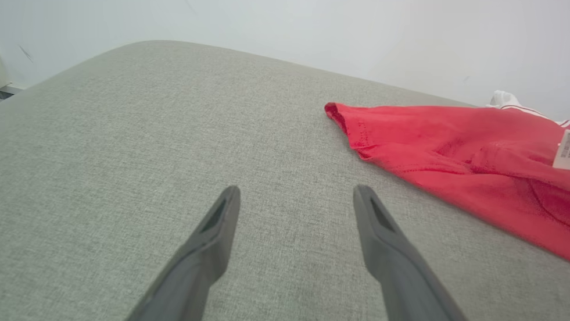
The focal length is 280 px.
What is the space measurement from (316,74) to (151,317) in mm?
381

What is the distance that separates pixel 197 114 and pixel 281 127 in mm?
79

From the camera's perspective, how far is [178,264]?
72mm

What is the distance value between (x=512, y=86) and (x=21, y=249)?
0.768 metres

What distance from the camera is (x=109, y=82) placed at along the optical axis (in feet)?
0.998

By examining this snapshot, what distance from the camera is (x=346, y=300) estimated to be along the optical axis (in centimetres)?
15.1

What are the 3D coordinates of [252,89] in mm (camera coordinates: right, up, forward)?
(-36, 80, 325)

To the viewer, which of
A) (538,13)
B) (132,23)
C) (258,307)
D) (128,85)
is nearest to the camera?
(258,307)

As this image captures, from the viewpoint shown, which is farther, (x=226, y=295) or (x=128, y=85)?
(x=128, y=85)

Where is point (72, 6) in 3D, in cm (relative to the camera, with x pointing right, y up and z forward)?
(-46.1, 33.5, 62.6)

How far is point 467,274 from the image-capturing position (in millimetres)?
169

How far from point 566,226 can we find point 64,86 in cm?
46.7

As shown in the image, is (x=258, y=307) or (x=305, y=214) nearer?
(x=258, y=307)

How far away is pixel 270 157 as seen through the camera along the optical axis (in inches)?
9.07

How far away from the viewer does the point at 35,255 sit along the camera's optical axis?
0.152 metres

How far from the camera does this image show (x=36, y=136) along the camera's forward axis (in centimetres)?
22.6

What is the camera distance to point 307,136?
0.846 feet

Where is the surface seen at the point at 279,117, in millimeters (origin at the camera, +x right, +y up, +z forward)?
(-6, 42, 280)

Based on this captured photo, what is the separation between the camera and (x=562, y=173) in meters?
0.199

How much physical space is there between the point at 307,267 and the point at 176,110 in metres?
0.192

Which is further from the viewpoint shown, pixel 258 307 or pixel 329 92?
pixel 329 92

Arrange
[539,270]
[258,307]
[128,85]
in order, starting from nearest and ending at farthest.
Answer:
[258,307] < [539,270] < [128,85]

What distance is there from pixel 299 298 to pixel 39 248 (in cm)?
15.3
